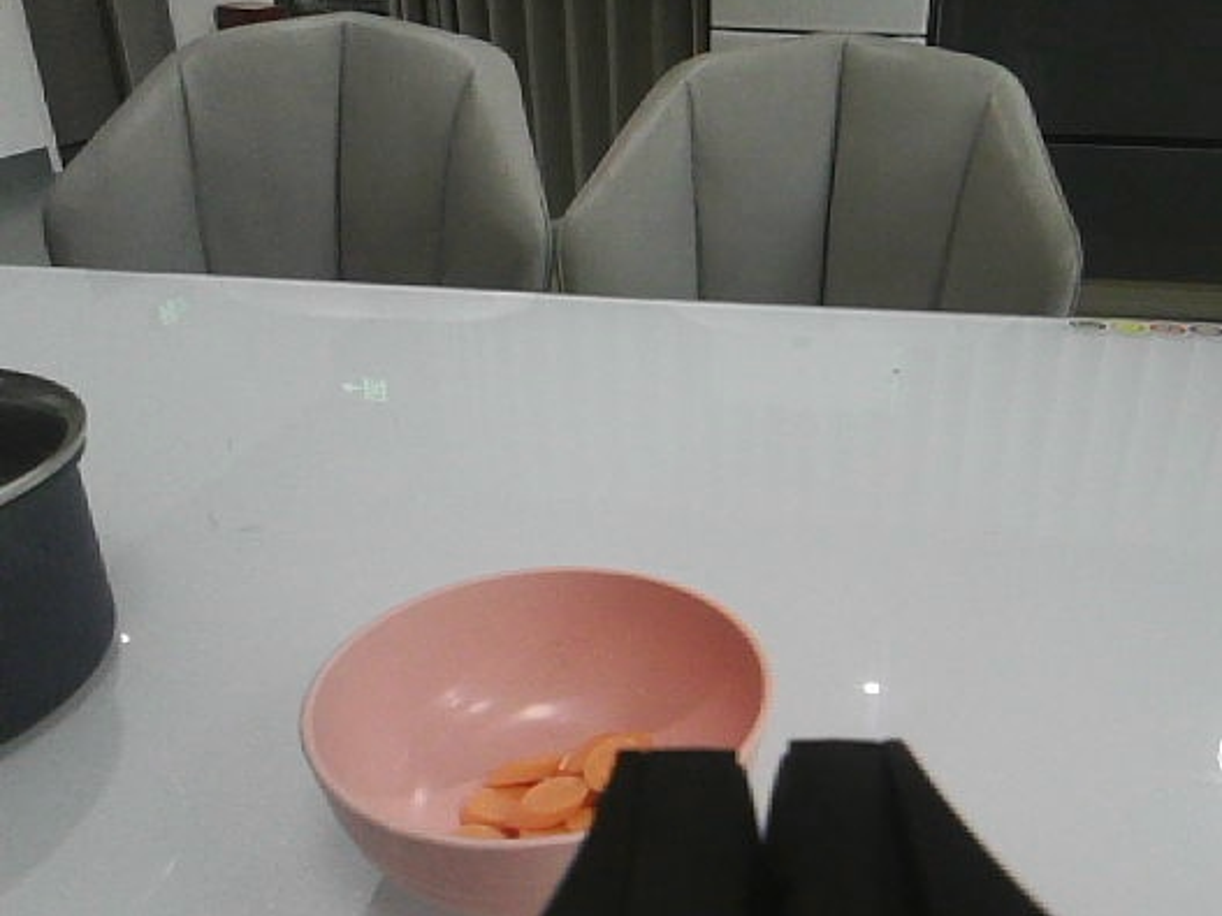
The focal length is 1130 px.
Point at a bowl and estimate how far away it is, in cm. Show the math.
Position in the image: (488, 673)
Edge pixels: (354, 838), (695, 594)
Span in pixels = sqrt((695 - 354)^2 + (838 - 594)^2) = 419 px
Actual span ≈ 13.2 cm
Depth = focal length * actual span / span in pixels = 1130 * 13.2 / 419 = 35.6 cm
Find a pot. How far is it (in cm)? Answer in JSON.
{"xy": [54, 580], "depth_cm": 39.0}
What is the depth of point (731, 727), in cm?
35.8
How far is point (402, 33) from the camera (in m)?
1.093
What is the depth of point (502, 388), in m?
0.688
